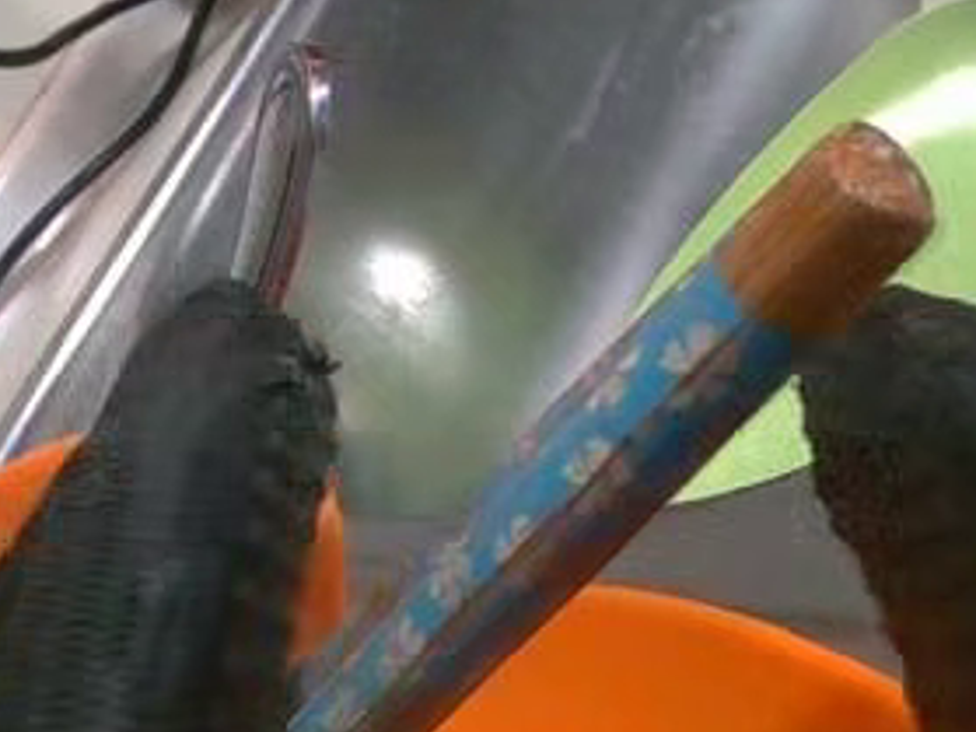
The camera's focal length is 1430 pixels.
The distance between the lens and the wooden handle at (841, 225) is 3 in.
